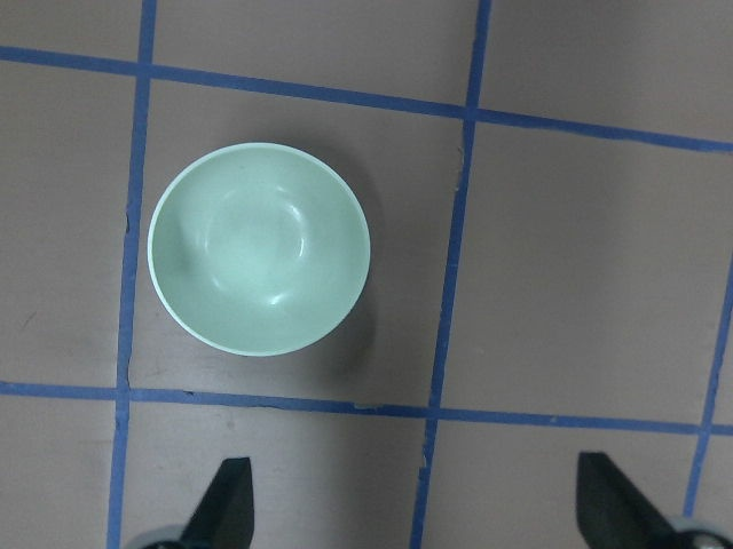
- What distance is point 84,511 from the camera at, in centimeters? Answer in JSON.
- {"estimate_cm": 41.2}
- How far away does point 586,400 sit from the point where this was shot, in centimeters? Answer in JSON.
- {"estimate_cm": 44.5}
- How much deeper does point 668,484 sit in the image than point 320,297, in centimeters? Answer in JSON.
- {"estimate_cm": 7.9}
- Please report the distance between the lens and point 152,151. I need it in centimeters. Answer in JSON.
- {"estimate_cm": 38.7}
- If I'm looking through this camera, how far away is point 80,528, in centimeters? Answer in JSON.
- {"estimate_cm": 41.3}
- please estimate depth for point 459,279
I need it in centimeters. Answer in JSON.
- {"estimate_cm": 42.2}
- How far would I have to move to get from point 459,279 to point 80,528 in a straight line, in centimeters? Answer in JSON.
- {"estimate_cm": 35.6}
